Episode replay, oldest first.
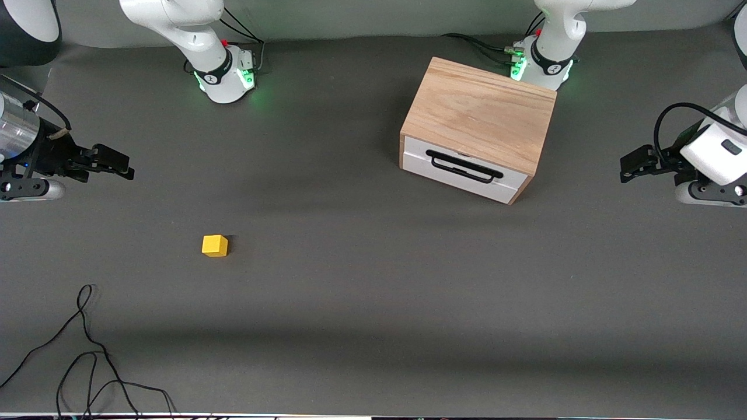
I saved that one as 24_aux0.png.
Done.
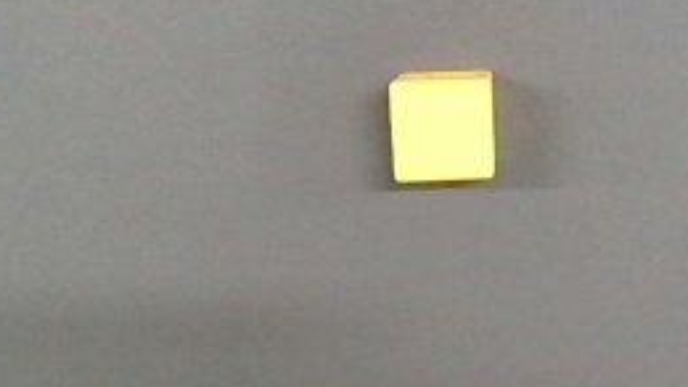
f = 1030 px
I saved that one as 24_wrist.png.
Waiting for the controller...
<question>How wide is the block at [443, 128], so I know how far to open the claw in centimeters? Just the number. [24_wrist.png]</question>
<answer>5.3</answer>
